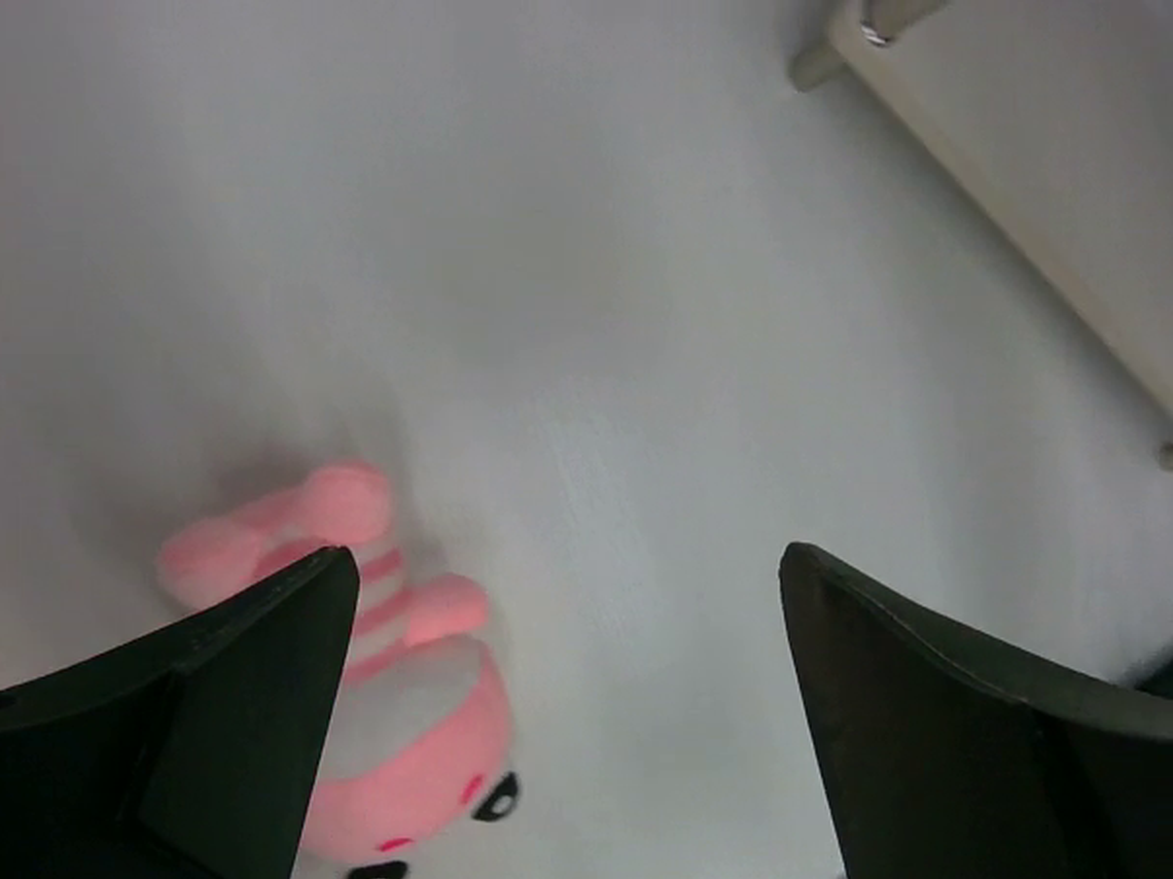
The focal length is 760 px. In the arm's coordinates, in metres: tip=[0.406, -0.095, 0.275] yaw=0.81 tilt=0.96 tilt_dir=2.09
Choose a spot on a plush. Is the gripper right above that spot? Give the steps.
Plush: at (415, 759)
Where the gripper would land: (400, 525)
Gap right in the picture ≈ 0.002 m
Gap up in the picture ≈ -0.096 m
Picture right, in the arm's axes = (cos(yaw), sin(yaw)) = (cos(0.81), sin(0.81)) = (0.689, 0.724)
Picture up, in the arm's axes = (-sin(yaw), cos(yaw)) = (-0.724, 0.689)
Move = gap right × picture right + gap up × picture up = 0.002 × (0.689, 0.724) + (-0.096) × (-0.724, 0.689) = (0.071, -0.065) m
Goal = tip + move = (0.406, -0.095) + (0.071, -0.065) = (0.477, -0.160) m
Distance to move = √(0.071² + (-0.065)²) = 0.096 m
Lined up (within 0.02 m)? 0.096 ≥ 0.02, so no
